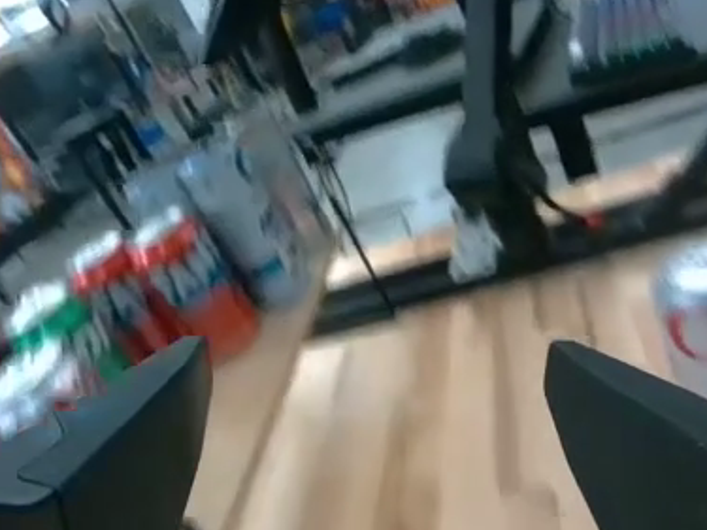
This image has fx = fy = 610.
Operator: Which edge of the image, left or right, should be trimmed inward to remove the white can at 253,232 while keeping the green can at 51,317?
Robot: right
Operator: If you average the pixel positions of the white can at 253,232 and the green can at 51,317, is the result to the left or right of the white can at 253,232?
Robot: left
